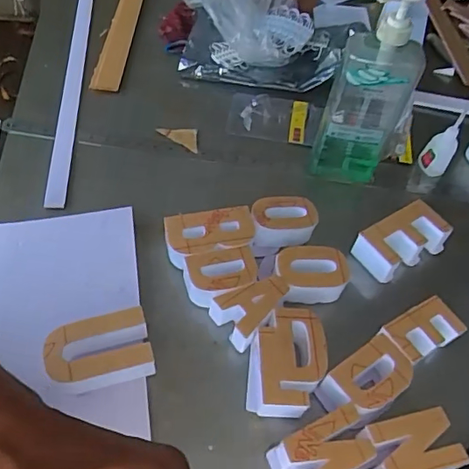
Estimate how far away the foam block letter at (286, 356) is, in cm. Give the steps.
Endpoints: (286, 308), (286, 418)
Actual span ≈ 12.0 cm
Span in pixels = 418 - 308 = 110 px
Focal length ≈ 500 px
Distance from the camera = focal length · actual span / span in pixels = 500 · 12.0 / 110 = 54.5 cm
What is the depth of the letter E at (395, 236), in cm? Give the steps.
Endpoints: (361, 265), (442, 218)
Actual span ≈ 12.1 cm
Span in pixels = √((442 - 361)² + (265 - 218)²) = 94 px
Distance from the camera = focal length · actual span / span in pixels = 500 · 12.1 / 94 = 64.4 cm
